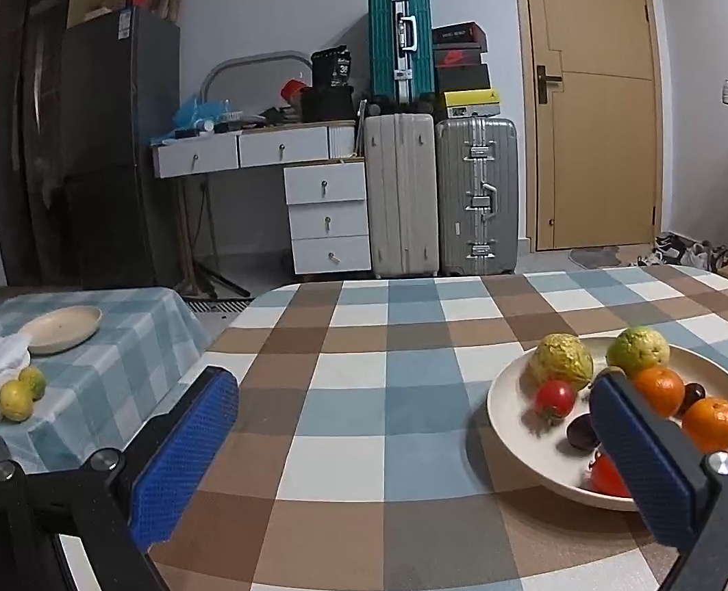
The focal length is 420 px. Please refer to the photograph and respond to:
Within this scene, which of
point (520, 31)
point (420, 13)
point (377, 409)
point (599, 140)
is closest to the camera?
point (377, 409)

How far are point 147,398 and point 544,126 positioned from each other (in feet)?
7.405

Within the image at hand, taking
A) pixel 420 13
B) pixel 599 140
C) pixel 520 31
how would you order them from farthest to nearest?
pixel 599 140
pixel 520 31
pixel 420 13

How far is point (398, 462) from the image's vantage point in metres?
0.263

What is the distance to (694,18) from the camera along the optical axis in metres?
1.440

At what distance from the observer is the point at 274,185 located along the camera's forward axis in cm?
218.4

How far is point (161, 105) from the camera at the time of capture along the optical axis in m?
1.844

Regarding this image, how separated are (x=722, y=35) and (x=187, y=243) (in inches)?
123.30

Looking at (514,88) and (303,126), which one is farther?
(514,88)

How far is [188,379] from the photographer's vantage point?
0.374 metres

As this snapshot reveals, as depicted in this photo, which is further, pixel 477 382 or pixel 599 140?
pixel 599 140

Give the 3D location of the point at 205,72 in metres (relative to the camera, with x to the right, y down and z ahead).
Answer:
(-0.927, -1.213, 2.010)

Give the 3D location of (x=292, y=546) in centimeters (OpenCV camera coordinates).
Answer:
(-4.3, 13.9, 20.0)

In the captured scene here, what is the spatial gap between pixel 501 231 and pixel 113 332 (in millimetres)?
1547

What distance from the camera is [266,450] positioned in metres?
0.283

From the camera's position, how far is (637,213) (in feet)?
7.205

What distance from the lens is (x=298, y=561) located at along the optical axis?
0.190 metres

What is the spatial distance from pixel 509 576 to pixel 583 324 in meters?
0.322

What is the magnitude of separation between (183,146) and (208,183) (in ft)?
1.636

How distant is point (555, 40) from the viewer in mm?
1872

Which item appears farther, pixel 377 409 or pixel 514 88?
pixel 514 88

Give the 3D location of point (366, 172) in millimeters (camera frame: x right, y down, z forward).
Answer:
(7, -514, 1720)

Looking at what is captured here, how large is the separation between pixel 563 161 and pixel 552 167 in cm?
8.3
